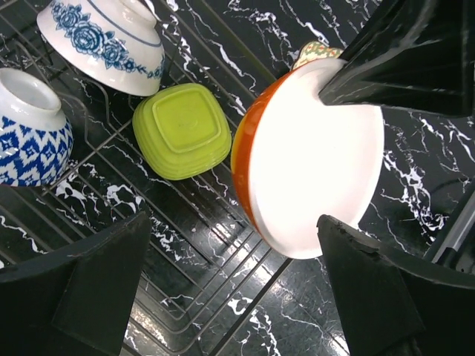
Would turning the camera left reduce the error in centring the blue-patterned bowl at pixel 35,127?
Yes

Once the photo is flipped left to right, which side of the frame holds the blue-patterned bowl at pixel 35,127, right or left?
Right

